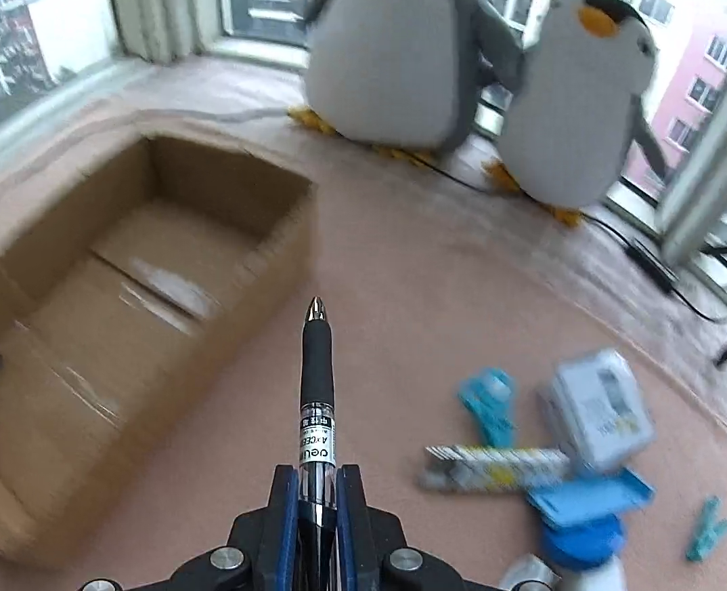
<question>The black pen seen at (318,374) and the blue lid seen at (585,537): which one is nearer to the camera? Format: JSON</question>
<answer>{"value": "black pen"}</answer>
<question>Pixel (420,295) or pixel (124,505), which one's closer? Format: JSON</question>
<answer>{"value": "pixel (124,505)"}</answer>
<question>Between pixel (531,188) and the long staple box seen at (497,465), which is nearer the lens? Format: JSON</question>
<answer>{"value": "long staple box seen at (497,465)"}</answer>
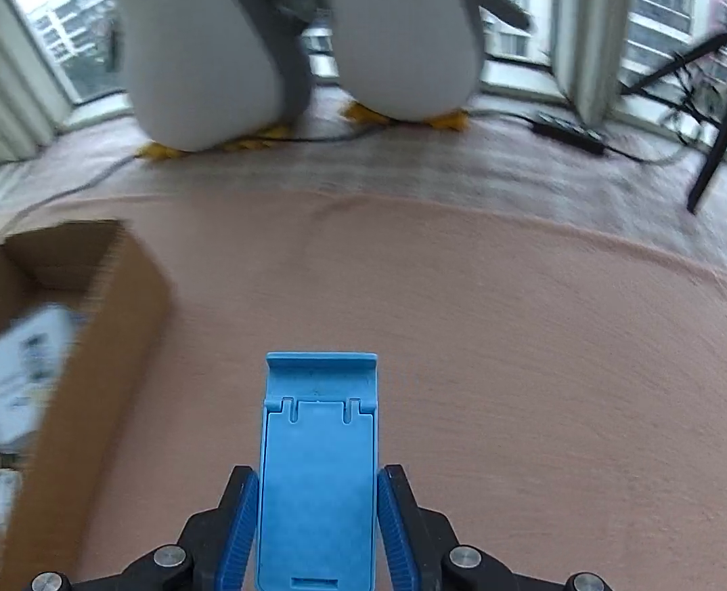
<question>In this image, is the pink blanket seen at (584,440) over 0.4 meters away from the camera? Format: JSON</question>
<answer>{"value": false}</answer>
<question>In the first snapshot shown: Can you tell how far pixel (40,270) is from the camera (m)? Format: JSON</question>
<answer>{"value_m": 0.238}</answer>
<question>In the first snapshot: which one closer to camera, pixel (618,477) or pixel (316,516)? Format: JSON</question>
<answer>{"value": "pixel (316,516)"}</answer>
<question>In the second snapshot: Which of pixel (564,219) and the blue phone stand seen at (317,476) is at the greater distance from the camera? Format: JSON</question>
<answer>{"value": "pixel (564,219)"}</answer>
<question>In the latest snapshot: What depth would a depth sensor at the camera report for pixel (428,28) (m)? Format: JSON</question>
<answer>{"value_m": 0.250}</answer>
